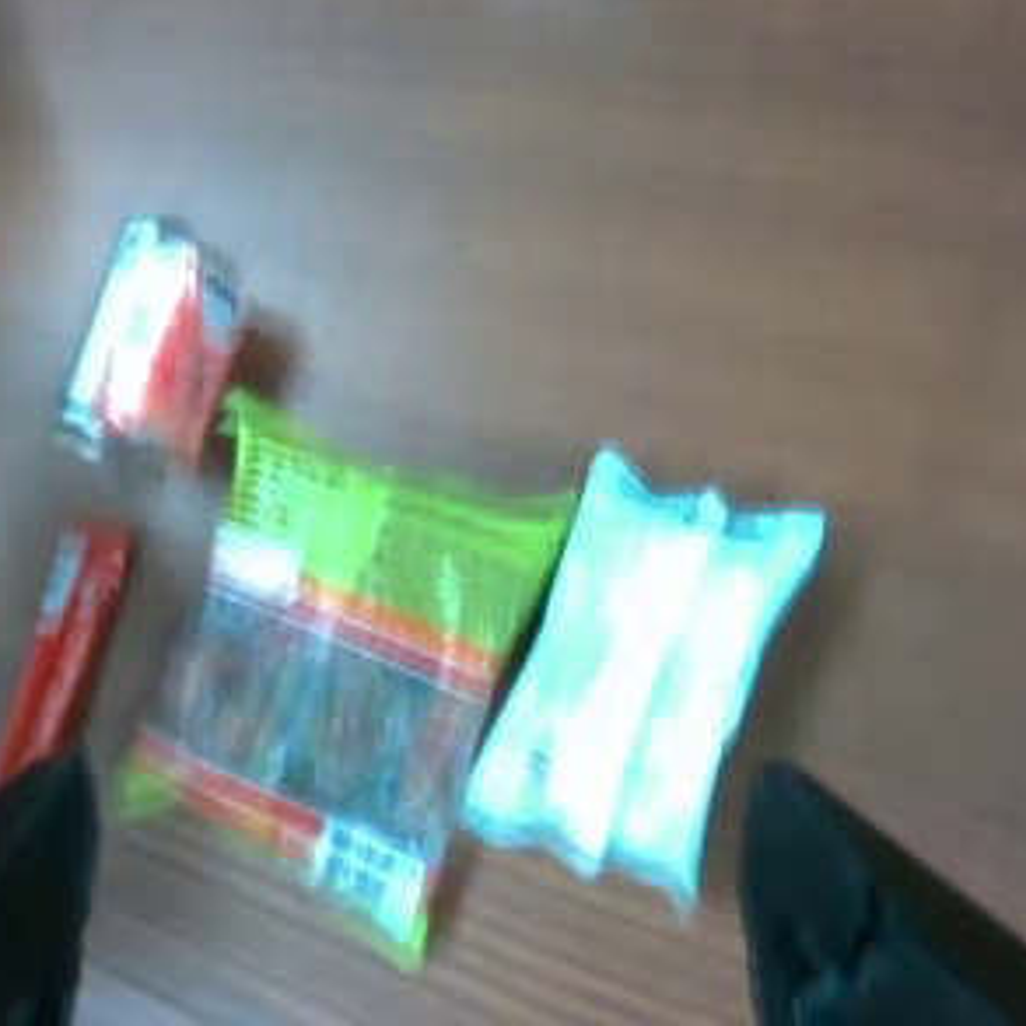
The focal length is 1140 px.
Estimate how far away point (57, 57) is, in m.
0.583
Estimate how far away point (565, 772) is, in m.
0.369
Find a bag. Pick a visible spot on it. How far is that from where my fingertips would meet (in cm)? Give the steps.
Where the fingertips would meet: pixel (414, 809), depth: about 9.5 cm
Bag: pixel (376, 565), depth: about 40.2 cm
Ahead = object depth - fingertip depth = 40.2 - 9.5 = 30.7 cm
Right of the fingertips: about -1.4 cm
Down from the fingertips: about 2.6 cm
Straight-line distance = sqrt(ahead^2 + right^2 + down^2) = sqrt(30.7^2 + (-1.4)^2 + 2.6^2) = 30.8 cm
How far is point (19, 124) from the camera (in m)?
0.575
